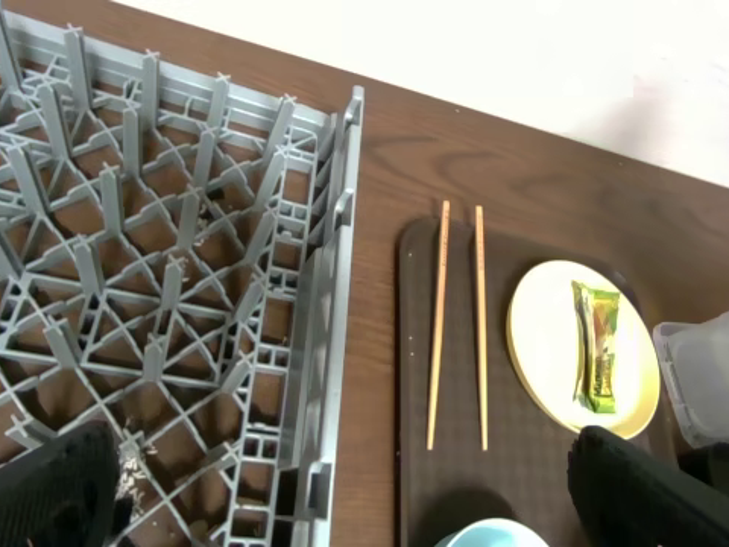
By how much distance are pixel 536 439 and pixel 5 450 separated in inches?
16.38

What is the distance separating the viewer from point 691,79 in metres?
0.587

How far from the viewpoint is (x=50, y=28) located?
401 millimetres

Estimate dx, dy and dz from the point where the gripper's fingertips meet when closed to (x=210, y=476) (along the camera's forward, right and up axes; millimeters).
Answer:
(241, -102, -107)

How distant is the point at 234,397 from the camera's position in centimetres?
35.7

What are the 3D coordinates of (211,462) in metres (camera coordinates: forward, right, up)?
(0.334, -0.105, -0.130)

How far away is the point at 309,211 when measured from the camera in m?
0.441

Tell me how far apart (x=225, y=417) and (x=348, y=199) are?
0.600 feet

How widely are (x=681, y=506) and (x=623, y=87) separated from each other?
641 millimetres

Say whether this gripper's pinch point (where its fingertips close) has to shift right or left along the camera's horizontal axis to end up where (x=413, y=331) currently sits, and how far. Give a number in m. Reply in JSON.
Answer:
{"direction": "right", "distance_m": 0.049}

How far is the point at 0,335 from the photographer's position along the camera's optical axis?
1.040ft

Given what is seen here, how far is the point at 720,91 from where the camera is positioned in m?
0.605

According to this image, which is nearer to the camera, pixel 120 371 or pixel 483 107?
pixel 120 371

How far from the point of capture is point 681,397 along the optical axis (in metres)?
0.548

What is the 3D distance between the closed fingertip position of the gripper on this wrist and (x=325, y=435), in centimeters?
20.3

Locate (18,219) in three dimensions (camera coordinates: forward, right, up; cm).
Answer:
(34.8, -25.2, 3.9)

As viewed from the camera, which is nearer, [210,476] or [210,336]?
[210,476]

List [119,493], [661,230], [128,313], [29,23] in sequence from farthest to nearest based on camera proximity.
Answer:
[661,230] > [29,23] > [128,313] > [119,493]

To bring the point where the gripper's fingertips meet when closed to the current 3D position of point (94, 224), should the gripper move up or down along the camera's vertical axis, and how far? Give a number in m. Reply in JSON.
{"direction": "up", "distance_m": 0.072}

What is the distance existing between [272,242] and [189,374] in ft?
0.419

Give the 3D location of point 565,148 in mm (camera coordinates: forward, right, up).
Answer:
(661, 265, 166)

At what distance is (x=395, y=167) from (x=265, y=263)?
0.643 ft

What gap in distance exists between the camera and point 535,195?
0.598 meters

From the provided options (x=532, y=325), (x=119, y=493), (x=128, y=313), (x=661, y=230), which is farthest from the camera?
(x=661, y=230)

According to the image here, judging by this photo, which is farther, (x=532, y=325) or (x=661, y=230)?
(x=661, y=230)

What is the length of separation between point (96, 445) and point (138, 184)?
35.0 cm

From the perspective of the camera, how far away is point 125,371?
1.095 feet
